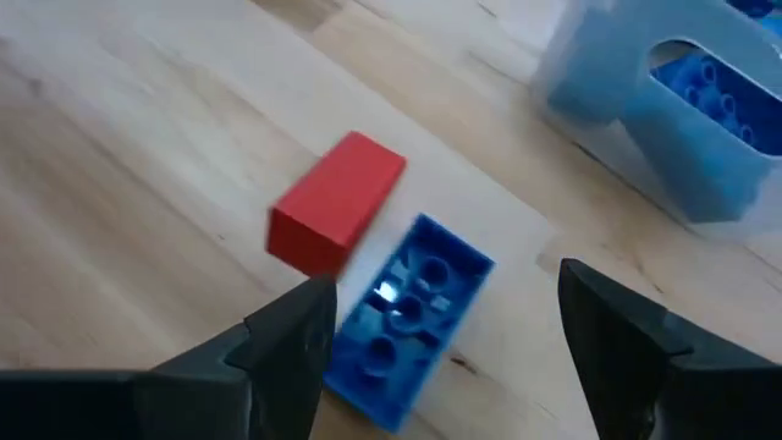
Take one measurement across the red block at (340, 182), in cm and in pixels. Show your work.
True size ~ 6.2 cm
Edges: (291, 264), (368, 139)
Apparent size = sqrt((368 - 291)**2 + (264 - 139)**2) = 147 px
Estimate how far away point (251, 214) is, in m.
0.156
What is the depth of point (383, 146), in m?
0.175
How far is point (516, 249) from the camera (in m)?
0.166
